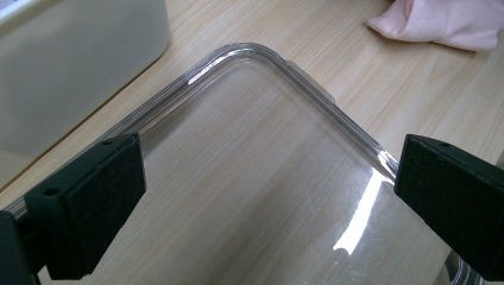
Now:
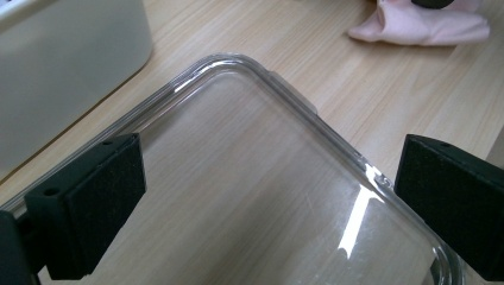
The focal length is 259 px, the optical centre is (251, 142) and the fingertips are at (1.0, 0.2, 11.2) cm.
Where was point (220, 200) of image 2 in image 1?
[239, 188]
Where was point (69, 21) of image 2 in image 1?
[94, 8]
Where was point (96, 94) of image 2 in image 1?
[117, 83]
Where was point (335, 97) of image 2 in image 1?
[352, 87]
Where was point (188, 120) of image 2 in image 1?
[206, 109]
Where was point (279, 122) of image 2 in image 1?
[297, 111]
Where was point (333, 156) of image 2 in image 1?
[351, 145]
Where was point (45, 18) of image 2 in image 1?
[72, 4]
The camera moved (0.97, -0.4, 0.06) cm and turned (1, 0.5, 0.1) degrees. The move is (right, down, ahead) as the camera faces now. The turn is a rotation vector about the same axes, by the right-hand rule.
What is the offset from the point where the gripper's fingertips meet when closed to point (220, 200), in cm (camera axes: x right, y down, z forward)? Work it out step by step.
Match in image 1: (239, 188)
Lens distortion: small
With the camera's turn undone = (239, 188) rotated by (-1, -0.5, -0.1) degrees = (237, 193)
Parallax in x = 237 - 220 = 17 px
Pixels from centre = 237 - 251 = -14 px
Depth = (focal length × move right - pixels from centre × move ahead) / parallax = (259 × 0.97 - (-14) × 0.06) / 17 = (251.23 - (-0.84)) / 17 = 252.07 / 17 = 14.8 cm
Right of the camera = (x - centre x) × depth / focal length = (220 - 251) × 14.8 / 259 = -1.8 cm
Down from the camera = (y - centre y) × depth / focal length = (200 - 142) × 14.8 / 259 = 3.3 cm
From the fingertips = (right, down, depth) - fingertips = (-1.8, 3.3, 14.8) - (1.0, 0.2, 11.2) = (-2.8, 3.1, 3.6) cm
Between the fingers? no
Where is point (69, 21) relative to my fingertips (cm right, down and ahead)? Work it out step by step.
Match in image 1: (94, 8)
Lens distortion: small
With the camera's turn undone = (94, 8) rotated by (-1, -0.5, -0.1) degrees = (92, 13)
Parallax in x = 92 - 69 = 23 px
Pixels from centre = 92 - 251 = -159 px
Depth = (focal length × move right - pixels from centre × move ahead) / parallax = (259 × 0.97 - (-159) × 0.06) / 23 = (251.23 - (-9.54)) / 23 = 260.77 / 23 = 11.3 cm
Right of the camera ≈ -8.1 cm
Down from the camera ≈ -5.3 cm
From the fingertips = (right, down, depth) - fingertips = (-8.1, -5.3, 11.3) - (1.0, 0.2, 11.2) = (-9.1, -5.5, 0.1) cm
Between the fingers? no
